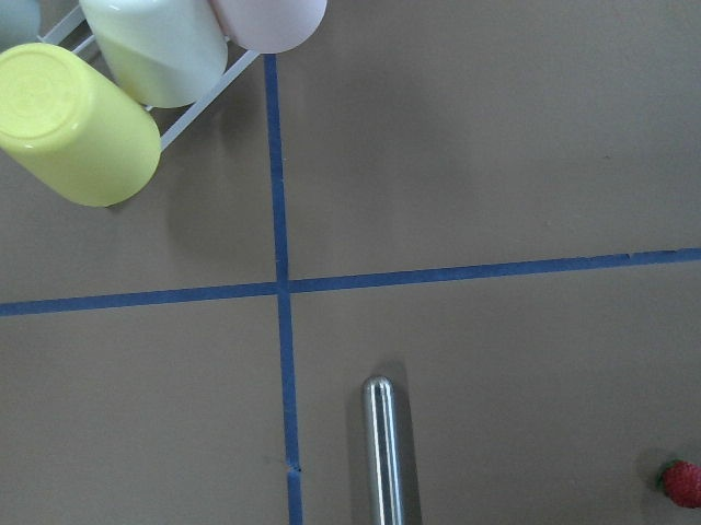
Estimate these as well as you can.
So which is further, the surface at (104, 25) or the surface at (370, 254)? the surface at (370, 254)
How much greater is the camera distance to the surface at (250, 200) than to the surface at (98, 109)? roughly 14.2 cm
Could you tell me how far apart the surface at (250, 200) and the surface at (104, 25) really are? roughly 16.0 cm
